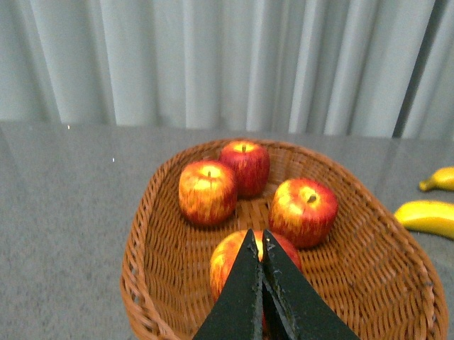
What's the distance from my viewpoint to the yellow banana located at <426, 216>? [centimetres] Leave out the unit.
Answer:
34.2
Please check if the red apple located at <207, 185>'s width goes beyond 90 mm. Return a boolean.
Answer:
false
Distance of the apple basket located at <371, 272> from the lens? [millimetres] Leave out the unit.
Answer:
251
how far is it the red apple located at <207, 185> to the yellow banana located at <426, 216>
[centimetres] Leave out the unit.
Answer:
27.1
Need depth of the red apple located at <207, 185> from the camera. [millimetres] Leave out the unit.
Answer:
296
